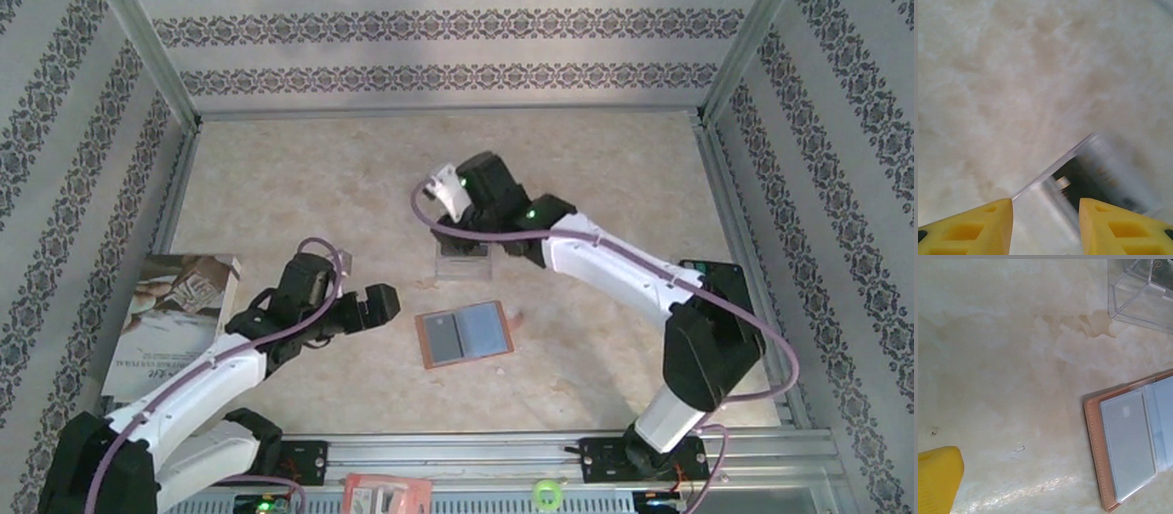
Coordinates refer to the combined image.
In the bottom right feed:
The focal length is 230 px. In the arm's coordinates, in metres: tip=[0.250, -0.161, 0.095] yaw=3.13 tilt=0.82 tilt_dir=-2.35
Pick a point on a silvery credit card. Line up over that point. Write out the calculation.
Silvery credit card: pixel (1126, 444)
Spot straight below the gripper: (1006, 434)
Gap right in the image ≈ 0.110 m
Gap up in the image ≈ -0.018 m
Image right, in the arm's axes = (cos(yaw), sin(yaw)) = (cos(3.13), sin(3.13)) = (-1.000, 0.012)
Image up, in the arm's axes = (-sin(yaw), cos(yaw)) = (-0.012, -1.000)
Move = gap right × image right + gap up × image up = 0.110 × (-1.000, 0.012) + (-0.018) × (-0.012, -1.000) = (-0.110, 0.019) m
Target = tip + move = (0.250, -0.161) + (-0.110, 0.019) = (0.140, -0.142) m
Distance to move = √((-0.110)² + 0.019²) = 0.112 m
Already lined up (within 0.02 m)? 0.112 ≥ 0.02, so no
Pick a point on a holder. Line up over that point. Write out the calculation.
Holder: pixel (1095, 456)
Spot straight below the gripper: (1006, 434)
Gap right in the image ≈ 0.075 m
Gap up in the image ≈ -0.024 m
Image right, in the arm's axes = (cos(yaw), sin(yaw)) = (cos(3.13), sin(3.13)) = (-1.000, 0.012)
Image up, in the arm's axes = (-sin(yaw), cos(yaw)) = (-0.012, -1.000)
Move = gap right × image right + gap up × image up = 0.075 × (-1.000, 0.012) + (-0.024) × (-0.012, -1.000) = (-0.075, 0.025) m
Target = tip + move = (0.250, -0.161) + (-0.075, 0.025) = (0.175, -0.136) m
Distance to move = √((-0.075)² + 0.025²) = 0.079 m
Already lined up (within 0.02 m)? 0.079 ≥ 0.02, so no
